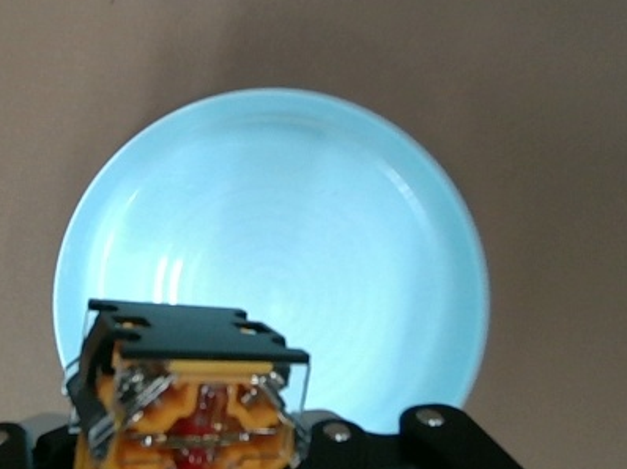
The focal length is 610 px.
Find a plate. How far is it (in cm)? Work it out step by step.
Position in the image: (271, 228)
Edges: (78, 206), (487, 291)
Size in the image = √((487 − 78)² + (291 − 206)²) = 418 px
Real size ≈ 18.0 cm
Distance from the camera = focal length × real size / size in the image = 610 × 18.0 / 418 = 26.3 cm
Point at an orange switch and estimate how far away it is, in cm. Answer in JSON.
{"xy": [185, 417], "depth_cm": 9.9}
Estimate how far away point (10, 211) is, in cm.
27.9
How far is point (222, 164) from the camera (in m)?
0.271
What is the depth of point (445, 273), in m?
0.271
